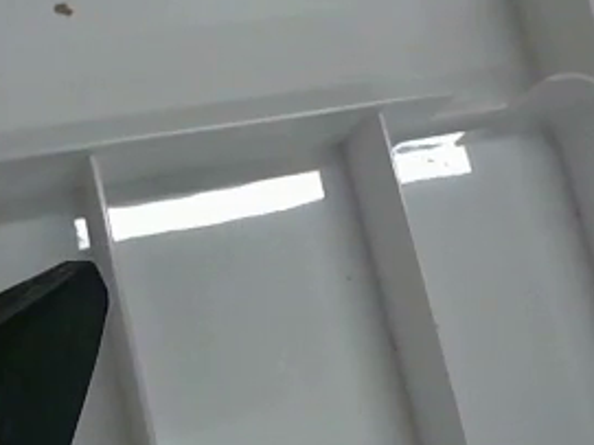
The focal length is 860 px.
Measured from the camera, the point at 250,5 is 278 mm away.
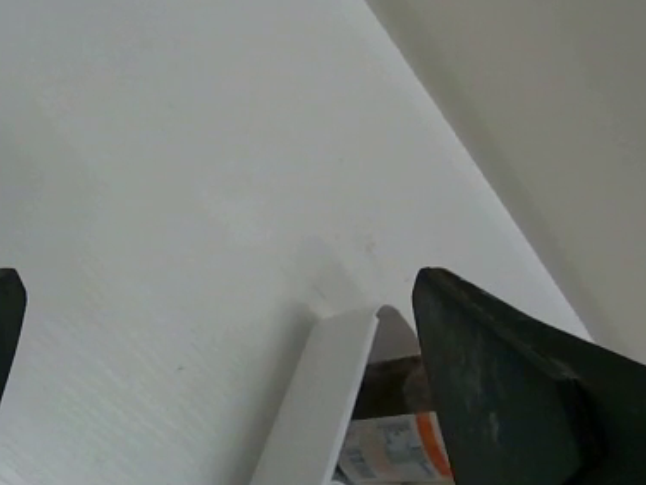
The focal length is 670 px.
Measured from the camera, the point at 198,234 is 316 mm away.
